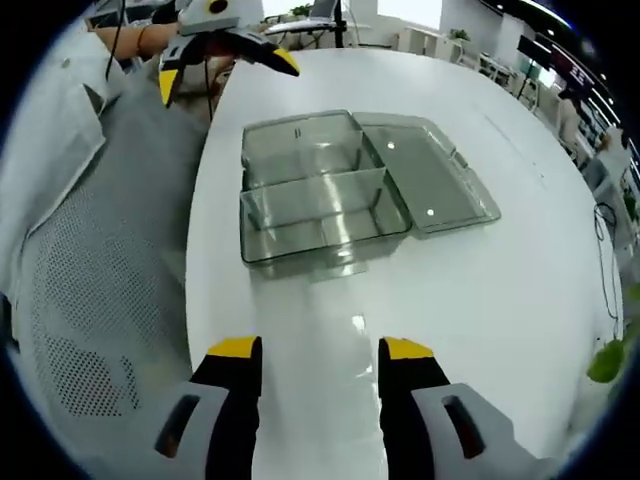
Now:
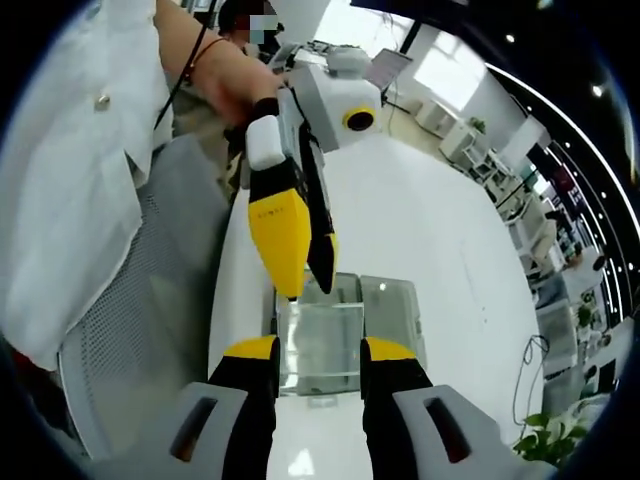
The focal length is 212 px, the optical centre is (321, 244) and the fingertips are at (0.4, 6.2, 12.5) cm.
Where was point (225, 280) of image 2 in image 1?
[199, 185]
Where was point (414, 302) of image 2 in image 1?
[441, 137]
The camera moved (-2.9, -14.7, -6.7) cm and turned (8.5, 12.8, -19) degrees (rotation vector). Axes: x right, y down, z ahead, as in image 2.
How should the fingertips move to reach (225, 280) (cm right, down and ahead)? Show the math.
In image 1: (199, 185)
Lens distortion: too large to triangulate
Depth by eye: about 27.1 cm
Right of the camera: about -13.3 cm
Down from the camera: about 5.0 cm
Offset = (right, down, depth) - fingertips = (-13.3, 5.0, 27.1) - (0.4, 6.2, 12.5) = (-13.7, -1.2, 14.6) cm
If I closed now, would that point be between the fingertips? no
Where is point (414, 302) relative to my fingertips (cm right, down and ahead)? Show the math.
In image 1: (441, 137)
Lens distortion: too large to triangulate
Depth by eye: about 32.0 cm
Right of the camera: about 15.6 cm
Down from the camera: about 9.6 cm
Offset = (right, down, depth) - fingertips = (15.6, 9.6, 32.0) - (0.4, 6.2, 12.5) = (15.2, 3.4, 19.5) cm
If I closed now, would that point be between the fingertips? no
